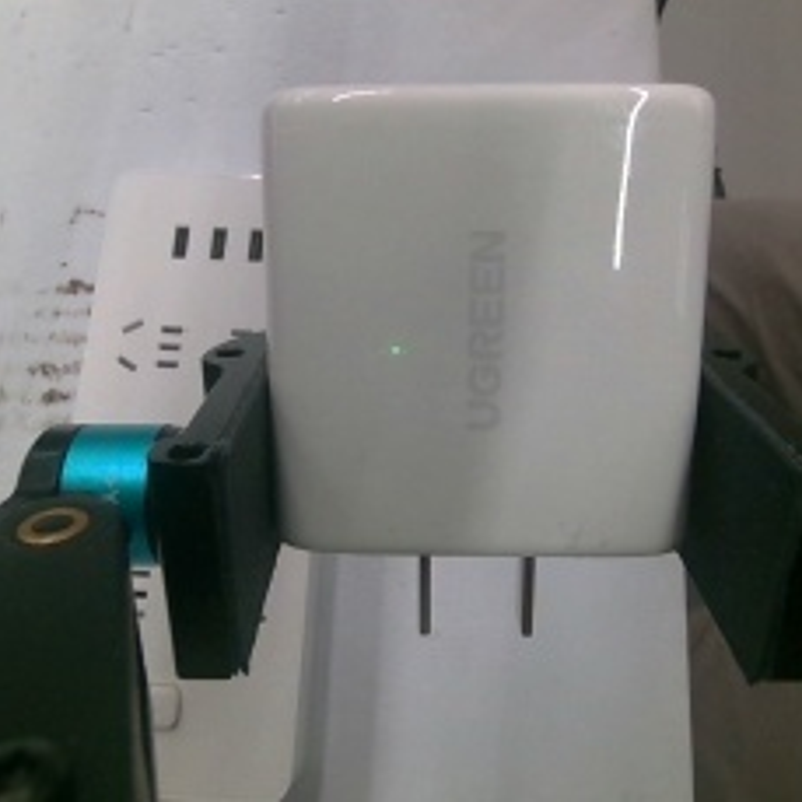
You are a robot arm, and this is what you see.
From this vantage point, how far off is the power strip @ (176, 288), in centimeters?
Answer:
27.3 cm
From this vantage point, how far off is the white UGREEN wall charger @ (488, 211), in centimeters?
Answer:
8.4 cm
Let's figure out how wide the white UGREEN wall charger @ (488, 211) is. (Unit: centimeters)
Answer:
4.9 cm
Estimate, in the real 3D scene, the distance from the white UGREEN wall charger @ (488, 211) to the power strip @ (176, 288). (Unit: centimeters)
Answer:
20.9 cm
